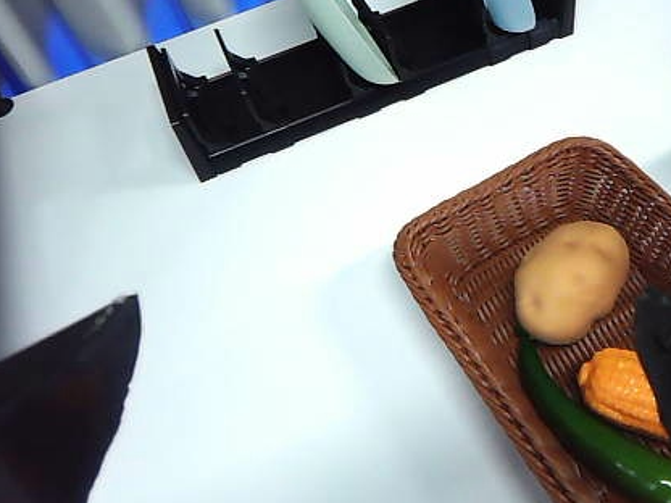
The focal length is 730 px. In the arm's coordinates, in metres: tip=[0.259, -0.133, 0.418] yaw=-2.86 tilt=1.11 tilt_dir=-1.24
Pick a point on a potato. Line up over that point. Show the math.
Potato: at (571, 279)
Where the gripper would land: below the image
Offset right in the image ≈ 0.089 m
Offset up in the image ≈ 0.223 m
Image right, in the arm's axes = (cos(yaw), sin(yaw)) = (cos(-2.86), sin(-2.86)) = (-0.961, -0.278)
Image up, in the arm's axes = (-sin(yaw), cos(yaw)) = (0.278, -0.961)
Move = offset right * image right + offset up * image up = 0.089 * (-0.961, -0.278) + 0.223 * (0.278, -0.961) = (-0.024, -0.239) m
New position = tip + move = (0.259, -0.133) + (-0.024, -0.239) = (0.235, -0.372) m
Distance to move = sqrt((-0.024)^2 + (-0.239)^2) = 0.240 m
Lined up before the move (within 0.02 m)? 0.240 >= 0.02, so no
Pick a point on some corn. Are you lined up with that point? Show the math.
Corn: at (621, 390)
Where the gripper would land: below the image
Offset right in the image ≈ 0.106 m
Offset up in the image ≈ 0.143 m
Image right, in the arm's axes = (cos(yaw), sin(yaw)) = (cos(-2.86), sin(-2.86)) = (-0.961, -0.278)
Image up, in the arm's axes = (-sin(yaw), cos(yaw)) = (0.278, -0.961)
Move = offset right * image right + offset up * image up = 0.106 * (-0.961, -0.278) + 0.143 * (0.278, -0.961) = (-0.062, -0.167) m
New position = tip + move = (0.259, -0.133) + (-0.062, -0.167) = (0.197, -0.300) m
Distance to move = sqrt((-0.062)^2 + (-0.167)^2) = 0.178 m
Lined up (within 0.02 m)? 0.178 >= 0.02, so no
